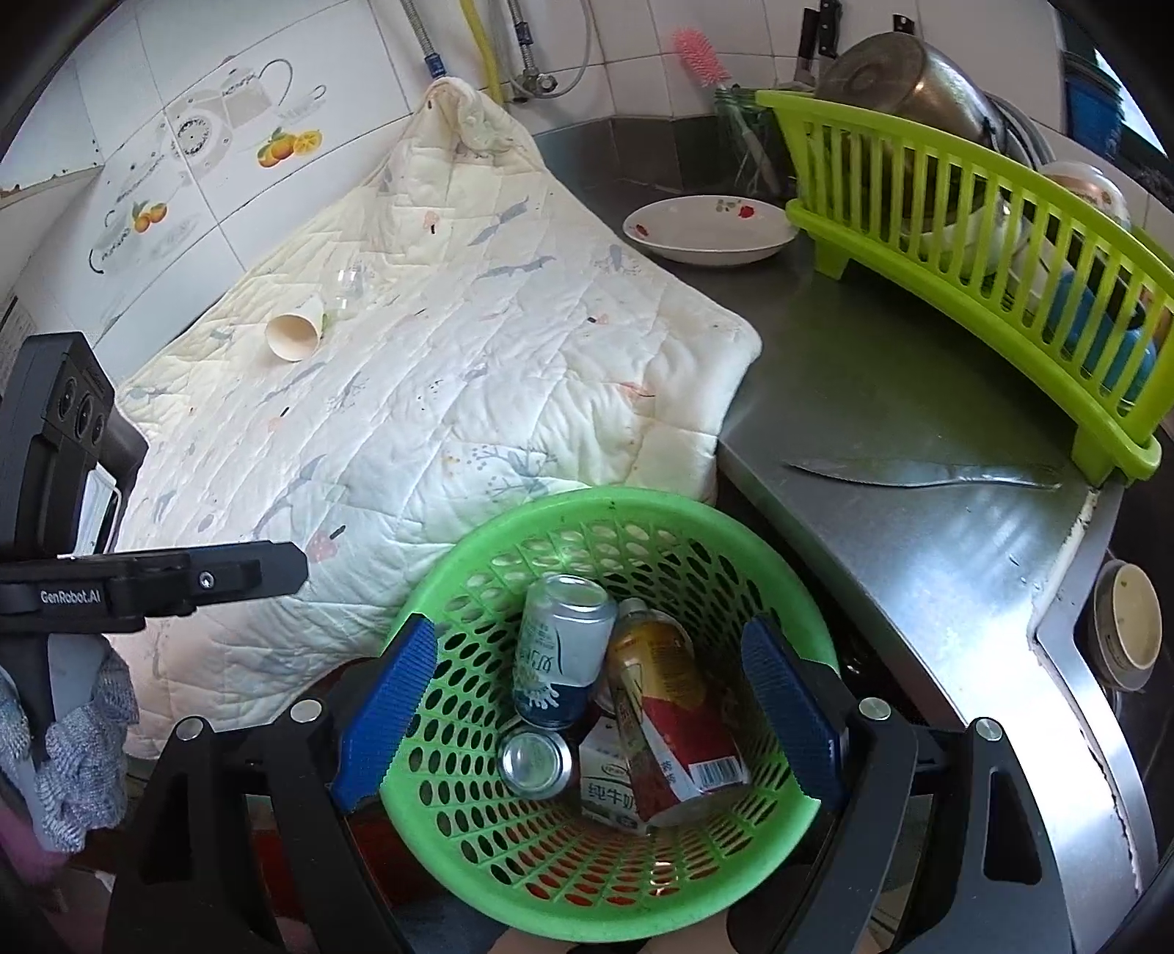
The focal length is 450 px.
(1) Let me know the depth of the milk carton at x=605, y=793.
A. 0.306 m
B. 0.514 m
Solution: A
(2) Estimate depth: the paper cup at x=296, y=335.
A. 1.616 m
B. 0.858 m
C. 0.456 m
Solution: C
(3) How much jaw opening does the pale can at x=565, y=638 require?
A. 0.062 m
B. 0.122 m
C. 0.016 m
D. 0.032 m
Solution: A
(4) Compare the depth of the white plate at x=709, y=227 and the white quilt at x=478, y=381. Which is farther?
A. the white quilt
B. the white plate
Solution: B
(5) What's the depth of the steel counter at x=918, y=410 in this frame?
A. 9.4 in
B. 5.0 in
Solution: A
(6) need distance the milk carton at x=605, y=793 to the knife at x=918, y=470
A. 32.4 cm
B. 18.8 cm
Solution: A
